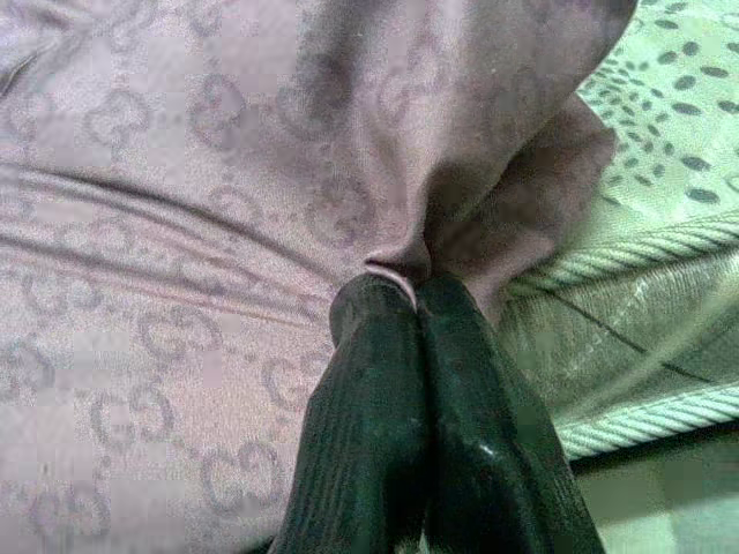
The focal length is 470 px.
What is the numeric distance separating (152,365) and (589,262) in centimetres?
11.2

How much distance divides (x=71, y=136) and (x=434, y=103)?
0.10m

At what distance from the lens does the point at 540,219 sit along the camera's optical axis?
12.3 centimetres

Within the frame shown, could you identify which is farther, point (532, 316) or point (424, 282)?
point (532, 316)

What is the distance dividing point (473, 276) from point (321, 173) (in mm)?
42

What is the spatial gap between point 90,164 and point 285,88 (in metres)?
0.06

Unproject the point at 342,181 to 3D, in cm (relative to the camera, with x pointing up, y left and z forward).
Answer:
(2.0, 0.6, 10.5)

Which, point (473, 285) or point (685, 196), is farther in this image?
point (685, 196)

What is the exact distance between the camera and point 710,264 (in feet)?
0.44

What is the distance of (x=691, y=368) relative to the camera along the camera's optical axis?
0.513 feet

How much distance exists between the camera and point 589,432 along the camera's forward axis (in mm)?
169

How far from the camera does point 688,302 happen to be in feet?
0.45

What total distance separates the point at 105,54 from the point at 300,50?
0.212ft

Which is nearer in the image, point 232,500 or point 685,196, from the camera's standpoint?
point 232,500

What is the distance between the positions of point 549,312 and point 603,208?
0.113ft

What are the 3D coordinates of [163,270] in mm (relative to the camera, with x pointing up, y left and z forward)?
(0, 52, 118)

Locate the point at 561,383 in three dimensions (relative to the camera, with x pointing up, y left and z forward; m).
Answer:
(-0.035, -0.060, 0.148)

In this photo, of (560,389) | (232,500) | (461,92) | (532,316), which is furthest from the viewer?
(560,389)

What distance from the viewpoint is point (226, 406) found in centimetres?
10.6

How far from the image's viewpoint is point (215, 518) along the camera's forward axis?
10.2 cm

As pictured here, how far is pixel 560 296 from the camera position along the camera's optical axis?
5.06 inches

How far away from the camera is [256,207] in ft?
0.37

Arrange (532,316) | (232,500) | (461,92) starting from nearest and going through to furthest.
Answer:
(461,92) < (232,500) < (532,316)
